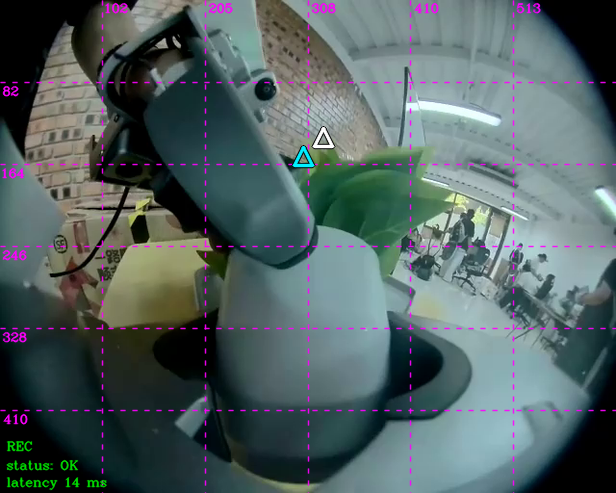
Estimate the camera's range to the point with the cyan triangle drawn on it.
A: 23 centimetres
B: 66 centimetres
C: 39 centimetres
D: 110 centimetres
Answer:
D
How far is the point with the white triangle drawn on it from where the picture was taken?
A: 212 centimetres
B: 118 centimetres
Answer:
B
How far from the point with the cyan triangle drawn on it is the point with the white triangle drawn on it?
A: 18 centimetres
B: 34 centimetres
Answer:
B
